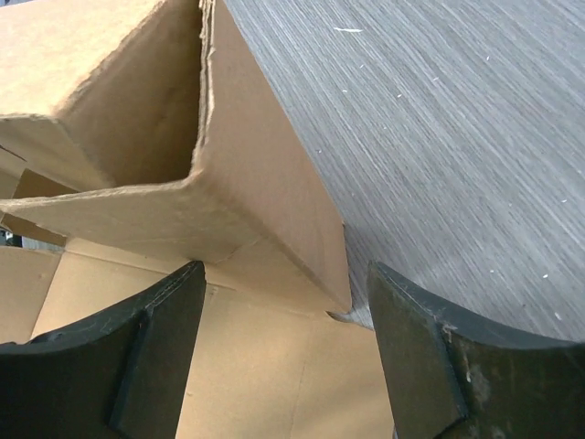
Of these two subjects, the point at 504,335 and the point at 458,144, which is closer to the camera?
the point at 504,335

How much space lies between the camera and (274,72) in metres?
0.313

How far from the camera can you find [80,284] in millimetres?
302

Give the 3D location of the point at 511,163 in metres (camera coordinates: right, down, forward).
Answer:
(0.140, -0.038, 0.223)

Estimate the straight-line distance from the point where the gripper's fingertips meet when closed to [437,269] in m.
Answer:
0.117

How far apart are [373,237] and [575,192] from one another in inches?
4.65

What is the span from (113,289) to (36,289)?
0.080 meters

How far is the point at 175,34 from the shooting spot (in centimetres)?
9.2

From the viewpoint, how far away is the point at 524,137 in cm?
22.5

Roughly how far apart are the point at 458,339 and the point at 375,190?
0.186 metres

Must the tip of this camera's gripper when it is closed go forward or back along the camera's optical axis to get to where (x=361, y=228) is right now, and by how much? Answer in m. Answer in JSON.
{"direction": "forward", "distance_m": 0.094}

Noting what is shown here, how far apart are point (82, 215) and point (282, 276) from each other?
79 mm

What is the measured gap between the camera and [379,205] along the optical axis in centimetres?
24.4

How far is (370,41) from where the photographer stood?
288mm

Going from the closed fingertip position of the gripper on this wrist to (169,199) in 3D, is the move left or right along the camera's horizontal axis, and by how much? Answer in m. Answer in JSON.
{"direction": "left", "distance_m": 0.025}

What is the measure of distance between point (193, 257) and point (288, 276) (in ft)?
0.130

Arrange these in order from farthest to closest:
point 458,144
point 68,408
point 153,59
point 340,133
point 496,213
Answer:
point 340,133 → point 458,144 → point 496,213 → point 153,59 → point 68,408

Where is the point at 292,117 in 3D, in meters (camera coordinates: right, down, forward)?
(0.004, -0.086, 0.290)

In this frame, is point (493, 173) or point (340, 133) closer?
point (493, 173)

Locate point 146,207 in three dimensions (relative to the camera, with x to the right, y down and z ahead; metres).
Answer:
(-0.035, -0.004, 0.090)

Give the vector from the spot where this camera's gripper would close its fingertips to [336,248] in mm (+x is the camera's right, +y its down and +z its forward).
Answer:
(31, -3, 60)

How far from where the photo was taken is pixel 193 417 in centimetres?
24.1

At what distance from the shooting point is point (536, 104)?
22.9 centimetres

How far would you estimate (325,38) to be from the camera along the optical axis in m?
0.305

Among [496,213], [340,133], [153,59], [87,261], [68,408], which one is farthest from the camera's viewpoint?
[87,261]

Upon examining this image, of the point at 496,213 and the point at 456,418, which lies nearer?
the point at 456,418
